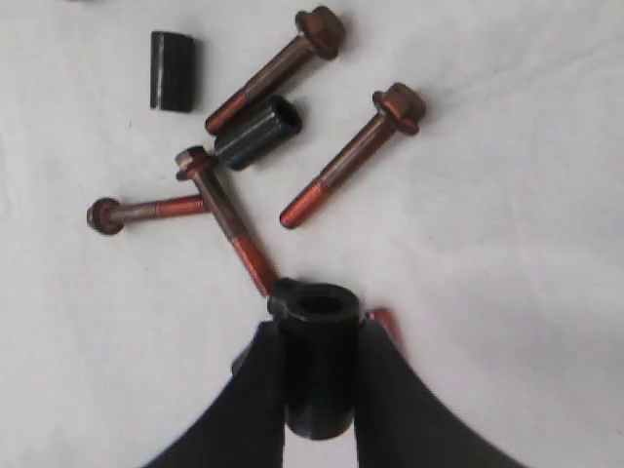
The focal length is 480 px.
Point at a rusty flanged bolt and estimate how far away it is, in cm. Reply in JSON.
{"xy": [196, 165], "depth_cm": 20.8}
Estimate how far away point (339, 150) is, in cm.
18.7
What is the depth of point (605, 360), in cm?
15.1
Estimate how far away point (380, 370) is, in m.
0.09
